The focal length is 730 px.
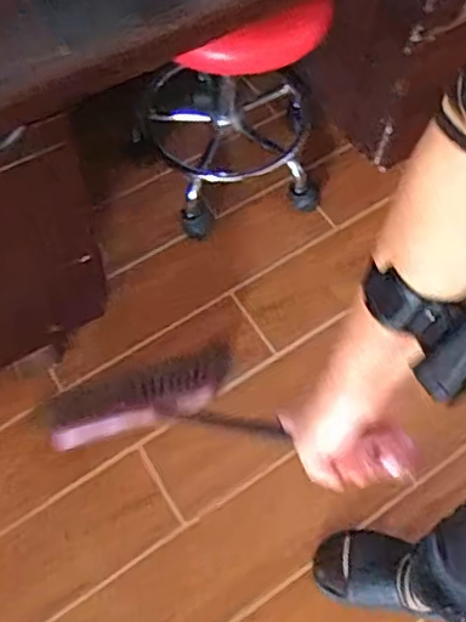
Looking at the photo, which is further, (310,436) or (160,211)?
(160,211)

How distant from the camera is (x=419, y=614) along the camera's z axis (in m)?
1.121

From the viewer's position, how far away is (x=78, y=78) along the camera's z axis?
654 mm

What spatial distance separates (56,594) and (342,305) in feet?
2.187

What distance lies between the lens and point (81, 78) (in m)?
0.656

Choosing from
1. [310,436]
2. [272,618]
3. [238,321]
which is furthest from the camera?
[238,321]

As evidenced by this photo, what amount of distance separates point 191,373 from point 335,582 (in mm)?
398

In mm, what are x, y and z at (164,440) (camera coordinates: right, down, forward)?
(-114, 208, 1252)

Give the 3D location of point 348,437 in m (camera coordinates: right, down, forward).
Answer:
(0.083, 0.088, 0.539)

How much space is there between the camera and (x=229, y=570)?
1.178 m

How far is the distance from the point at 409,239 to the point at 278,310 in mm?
893

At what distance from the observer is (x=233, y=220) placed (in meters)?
1.446

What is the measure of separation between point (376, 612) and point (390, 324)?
31.57 inches

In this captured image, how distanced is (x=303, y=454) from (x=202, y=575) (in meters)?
0.681

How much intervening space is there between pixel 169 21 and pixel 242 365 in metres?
0.742

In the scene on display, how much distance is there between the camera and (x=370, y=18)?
1.023 m

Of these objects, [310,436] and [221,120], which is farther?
[221,120]

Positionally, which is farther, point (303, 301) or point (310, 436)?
point (303, 301)

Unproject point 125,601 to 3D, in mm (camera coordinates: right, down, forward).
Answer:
(-161, 429, 1168)

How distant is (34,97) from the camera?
0.651 m

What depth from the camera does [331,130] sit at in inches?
57.46

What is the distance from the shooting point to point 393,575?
114.4cm

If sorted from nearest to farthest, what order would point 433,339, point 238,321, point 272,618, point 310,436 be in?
point 433,339 < point 310,436 < point 272,618 < point 238,321
